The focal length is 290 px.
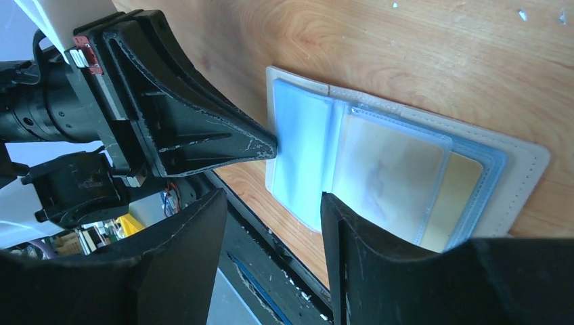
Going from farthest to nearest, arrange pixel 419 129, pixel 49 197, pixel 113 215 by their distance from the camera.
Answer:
pixel 113 215
pixel 49 197
pixel 419 129

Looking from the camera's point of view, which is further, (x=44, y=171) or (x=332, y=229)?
(x=44, y=171)

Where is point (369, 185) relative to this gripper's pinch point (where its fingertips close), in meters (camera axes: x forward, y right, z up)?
(0.014, 0.054, 0.004)

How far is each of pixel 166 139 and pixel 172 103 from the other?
2.7 cm

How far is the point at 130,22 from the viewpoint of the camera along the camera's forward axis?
0.158 meters

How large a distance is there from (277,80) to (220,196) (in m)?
0.094

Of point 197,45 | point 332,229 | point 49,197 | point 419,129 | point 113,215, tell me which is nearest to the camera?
point 332,229

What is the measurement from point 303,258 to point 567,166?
186 mm

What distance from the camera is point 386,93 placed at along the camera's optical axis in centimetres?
14.7

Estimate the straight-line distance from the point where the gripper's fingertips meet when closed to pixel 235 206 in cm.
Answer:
18.4

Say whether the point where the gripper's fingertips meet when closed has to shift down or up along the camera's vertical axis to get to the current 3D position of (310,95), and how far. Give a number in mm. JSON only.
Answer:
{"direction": "up", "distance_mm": 58}

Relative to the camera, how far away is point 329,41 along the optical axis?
0.533 feet

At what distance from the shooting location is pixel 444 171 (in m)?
0.133

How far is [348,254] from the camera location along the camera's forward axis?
0.081 meters

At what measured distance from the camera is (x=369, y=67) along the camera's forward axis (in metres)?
0.149

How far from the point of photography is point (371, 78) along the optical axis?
0.150 metres

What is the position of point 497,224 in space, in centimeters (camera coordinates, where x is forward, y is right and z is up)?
(12.5, 9.3, -2.8)

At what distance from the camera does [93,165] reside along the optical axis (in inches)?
13.70

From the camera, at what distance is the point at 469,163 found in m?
0.125

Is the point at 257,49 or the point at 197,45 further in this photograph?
the point at 197,45

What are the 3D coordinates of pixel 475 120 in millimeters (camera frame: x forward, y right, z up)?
(121, 81, 17)

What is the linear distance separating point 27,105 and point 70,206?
18.1cm

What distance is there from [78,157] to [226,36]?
248 mm

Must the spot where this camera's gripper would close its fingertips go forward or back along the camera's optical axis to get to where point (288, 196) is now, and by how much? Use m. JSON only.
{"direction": "forward", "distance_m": 0.075}

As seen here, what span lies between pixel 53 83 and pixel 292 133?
0.500 feet

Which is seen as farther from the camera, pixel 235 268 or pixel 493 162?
pixel 235 268

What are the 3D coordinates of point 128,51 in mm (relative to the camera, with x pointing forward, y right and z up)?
(151, -82, 57)
